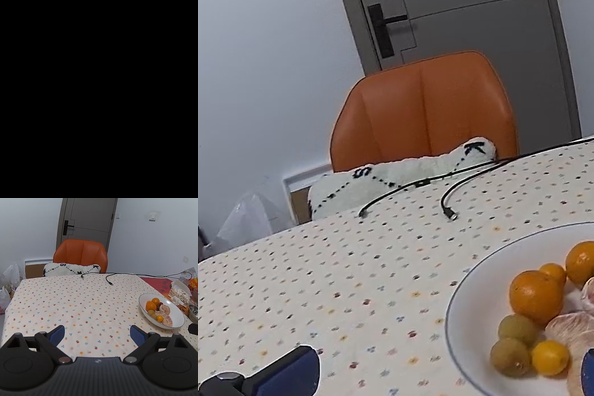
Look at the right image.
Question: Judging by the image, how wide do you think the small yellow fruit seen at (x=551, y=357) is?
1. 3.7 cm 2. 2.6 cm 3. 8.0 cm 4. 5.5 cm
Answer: 2

